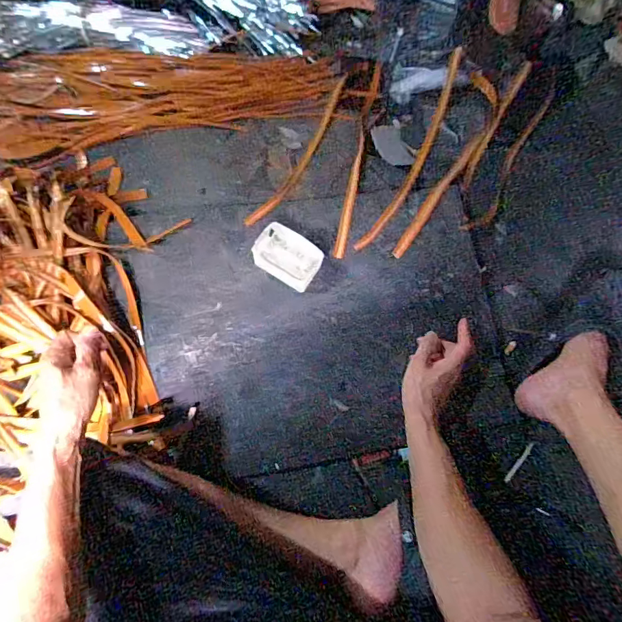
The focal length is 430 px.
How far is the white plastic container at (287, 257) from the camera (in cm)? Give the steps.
Opposite edges: (257, 237), (316, 274)
Physical span ≈ 11.1 cm
Span in the image = √((316 − 257)² + (274 − 237)²) = 70 px
Depth = focal length × physical span ÷ span in the image = 430 × 11.1 ÷ 70 = 68.2 cm
